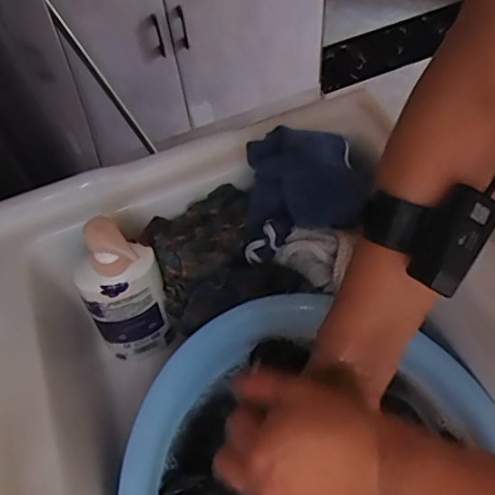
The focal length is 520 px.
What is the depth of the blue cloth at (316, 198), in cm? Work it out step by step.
Opposite edges: (273, 130), (272, 258)
Real size ≈ 13.7 cm
Size in the image = √((273 - 272)² + (258 - 130)²) = 128 px
Distance from the camera = focal length · real size / size in the image = 520 · 13.7 / 128 = 55.7 cm
